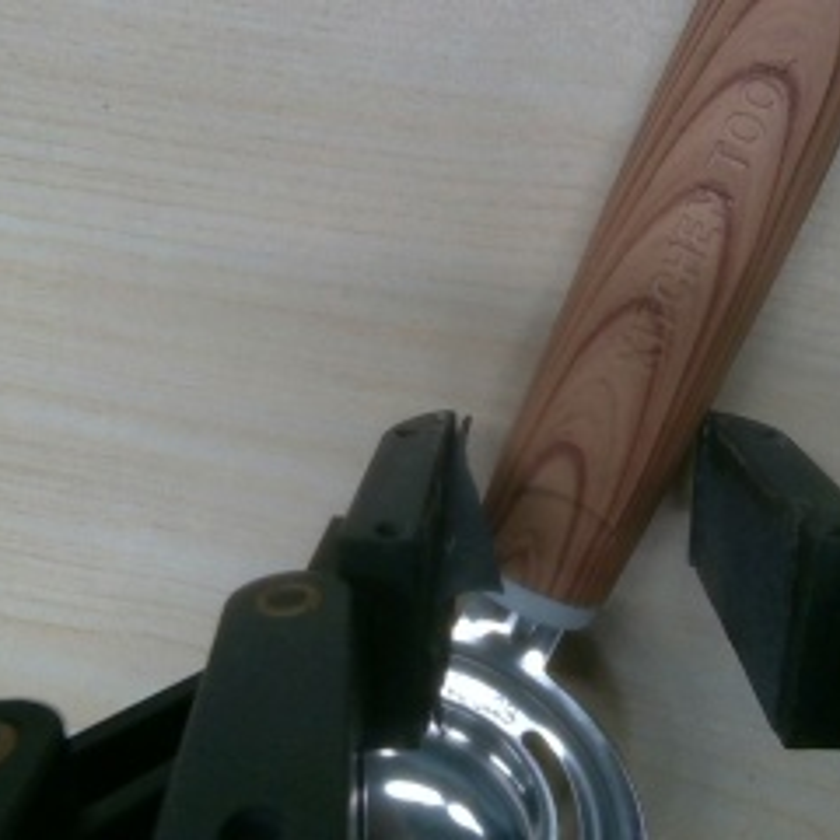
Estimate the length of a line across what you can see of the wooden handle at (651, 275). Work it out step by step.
True size: about 2.4 cm
Endpoints: (589, 247), (752, 322)
Size in pixels = sqrt((752 - 589)^2 + (322 - 247)^2) = 179 px
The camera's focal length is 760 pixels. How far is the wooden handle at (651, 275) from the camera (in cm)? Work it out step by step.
Depth = focal length * true size / size in pixels = 760 * 2.4 / 179 = 10.2 cm
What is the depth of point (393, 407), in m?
0.121
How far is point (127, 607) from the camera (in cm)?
13.7
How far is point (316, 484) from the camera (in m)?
0.126
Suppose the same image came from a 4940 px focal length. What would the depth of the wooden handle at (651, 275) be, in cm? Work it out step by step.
Depth = focal length * true size / size in pixels = 4940 * 2.4 / 179 = 66.2 cm
